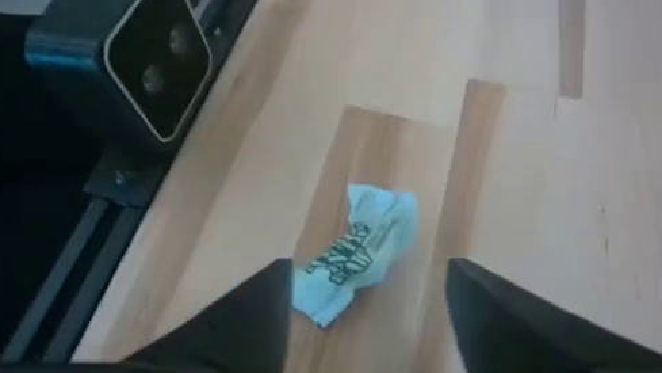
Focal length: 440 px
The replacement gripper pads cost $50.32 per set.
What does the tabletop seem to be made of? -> The tabletop seems to be made of wood.
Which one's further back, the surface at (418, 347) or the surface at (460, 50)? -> surface at (460, 50)
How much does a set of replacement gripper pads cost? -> $50.32 per set
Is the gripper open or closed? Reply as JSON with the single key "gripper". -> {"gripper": "open"}
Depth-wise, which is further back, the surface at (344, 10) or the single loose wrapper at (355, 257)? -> surface at (344, 10)
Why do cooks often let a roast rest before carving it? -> Resting helps the meat hold on to its juices when it is cut.
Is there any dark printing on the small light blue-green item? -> Yes, there is.
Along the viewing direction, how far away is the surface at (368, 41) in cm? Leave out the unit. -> 19.0
